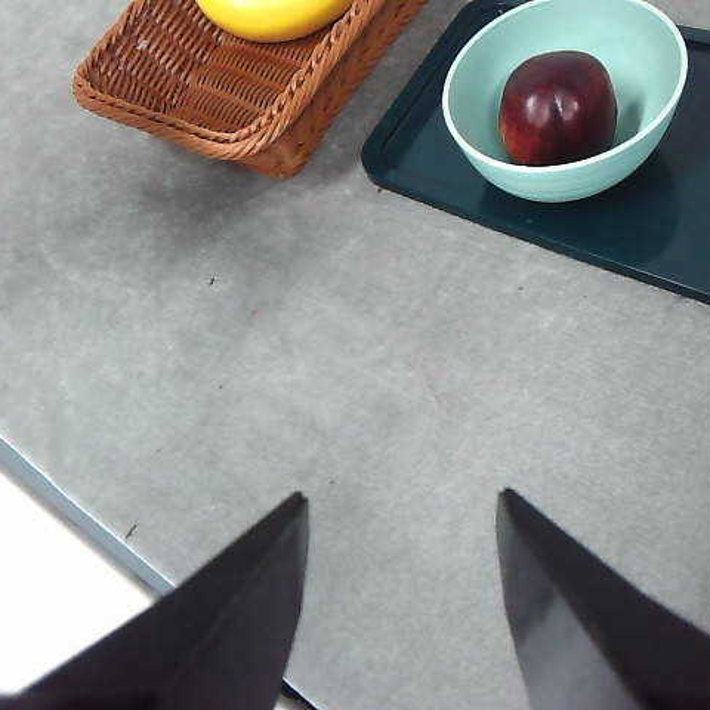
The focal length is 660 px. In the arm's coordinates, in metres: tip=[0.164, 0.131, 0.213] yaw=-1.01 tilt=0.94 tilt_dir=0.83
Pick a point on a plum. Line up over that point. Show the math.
Plum: pixel (558, 107)
Where the gripper would land: (553, 641)
Offset right in the image ≈ 0.035 m
Offset up in the image ≈ 0.235 m
Image right, in the arm's axes = (cos(yaw), sin(yaw)) = (cos(-1.01), sin(-1.01)) = (0.532, -0.847)
Image up, in the arm's axes = (-sin(yaw), cos(yaw)) = (0.847, 0.532)
Move = offset right × image right + offset up × image up = 0.035 × (0.532, -0.847) + 0.235 × (0.847, 0.532) = (0.218, 0.095) m
New position = tip + move = (0.164, 0.131) + (0.218, 0.095) = (0.382, 0.226) m
Length of the move = √(0.218² + 0.095²) = 0.238 m
Lined up already (within 0.02 m)? 0.238 ≥ 0.02, so no
